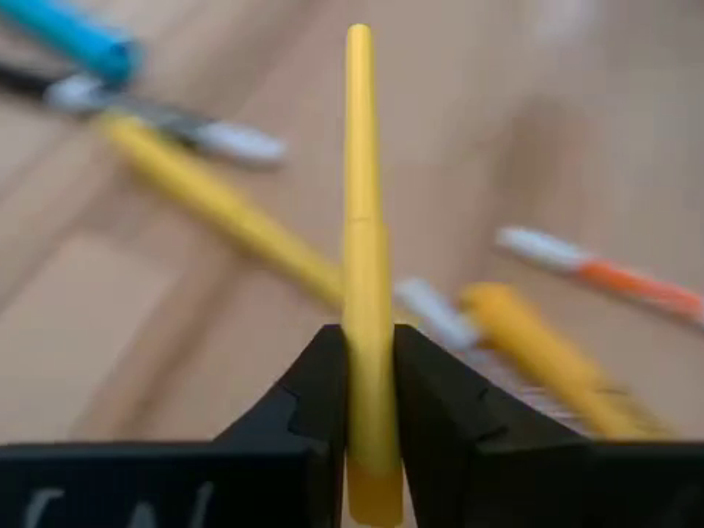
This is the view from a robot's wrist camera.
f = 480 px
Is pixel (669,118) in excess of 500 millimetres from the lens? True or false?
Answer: false
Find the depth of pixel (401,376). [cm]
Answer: 9.0 centimetres
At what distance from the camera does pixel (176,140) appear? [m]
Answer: 0.183 metres
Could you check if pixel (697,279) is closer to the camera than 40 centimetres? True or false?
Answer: true
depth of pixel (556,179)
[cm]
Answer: 20.9 centimetres
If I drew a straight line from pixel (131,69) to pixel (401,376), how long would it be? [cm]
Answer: 17.4 centimetres
